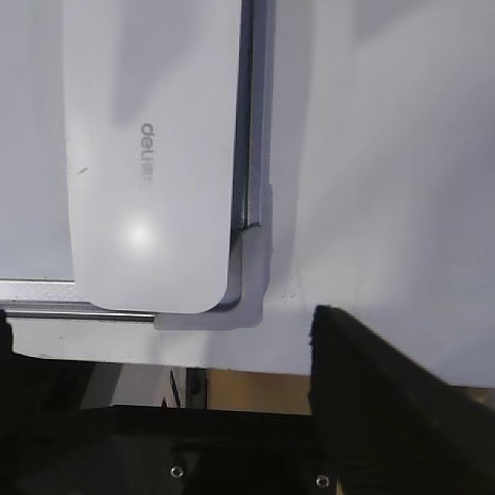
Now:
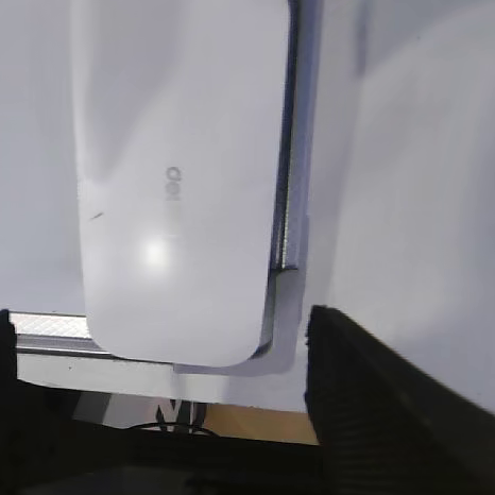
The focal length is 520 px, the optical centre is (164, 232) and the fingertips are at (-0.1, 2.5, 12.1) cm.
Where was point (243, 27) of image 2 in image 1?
out of view
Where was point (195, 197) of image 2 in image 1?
[166, 150]
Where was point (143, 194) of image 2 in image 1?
[122, 151]
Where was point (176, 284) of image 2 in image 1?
[153, 239]
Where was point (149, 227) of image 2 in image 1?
[127, 186]
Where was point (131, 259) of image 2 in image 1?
[112, 217]
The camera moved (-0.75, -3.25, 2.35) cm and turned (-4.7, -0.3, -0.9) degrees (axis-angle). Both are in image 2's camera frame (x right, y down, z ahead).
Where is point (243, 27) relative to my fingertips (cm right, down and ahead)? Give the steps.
Match in image 1: out of view, so can't triangulate
Depth by eye ≈ 14.4 cm
Right of the camera = (x - centre x) · depth / focal length = (243 - 164) · 14.4 / 520 = 2.2 cm
Down from the camera = (y - centre y) · depth / focal length = (27 - 232) · 14.4 / 520 = -5.7 cm
From the fingertips = (right, down, depth) - fingertips = (2.2, -5.7, 14.4) - (-0.1, 2.5, 12.1) = (2.3, -8.2, 2.3) cm
Is that point where the fingertips would close? no
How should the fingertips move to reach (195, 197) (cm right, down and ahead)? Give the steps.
Match in image 1: (166, 150)
Lens distortion: small
Corrected for the turn = (166, 150) rotated by (4.7, 0.3, 0.9) degrees = (170, 106)
Disparity in y = 106 - 197 = -91 px
Pixels from centre = 106 - 232 = -126 px
Depth = (focal length · move down - pixels from centre · move ahead) / disparity = (520 · (-3.25) - (-126) · 2.35) / (-91) = (-1690 - (-296.1)) / (-91) = -1393.9 / (-91) = 15.3 cm
Right of the camera = (x - centre x) · depth / focal length = (195 - 164) · 15.3 / 520 = 0.9 cm
Down from the camera = (y - centre y) · depth / focal length = (197 - 232) · 15.3 / 520 = -1.0 cm
From the fingertips = (right, down, depth) - fingertips = (0.9, -1.0, 15.3) - (-0.1, 2.5, 12.1) = (1.0, -3.5, 3.2) cm
Is that point where the fingertips would close? no
